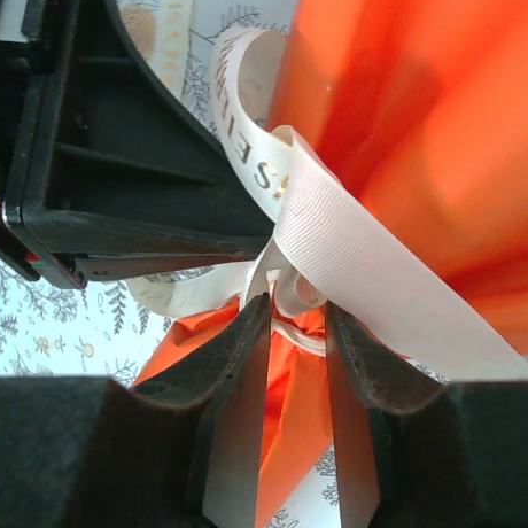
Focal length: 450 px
[request] State the lateral offset of the cream fabric ribbon at <328, 251> with respect to the gripper tips.
[reply] 0.9 cm right.
